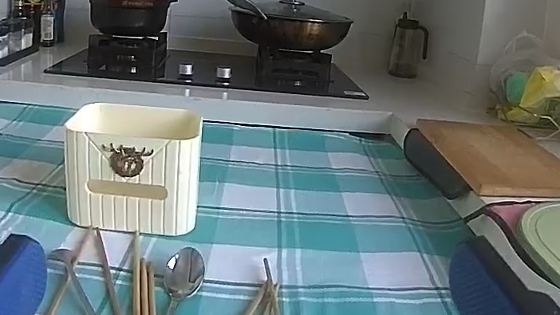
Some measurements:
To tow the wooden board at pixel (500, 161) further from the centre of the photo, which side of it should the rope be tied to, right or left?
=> right
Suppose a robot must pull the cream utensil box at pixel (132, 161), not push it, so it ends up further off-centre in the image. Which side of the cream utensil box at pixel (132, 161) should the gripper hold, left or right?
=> left
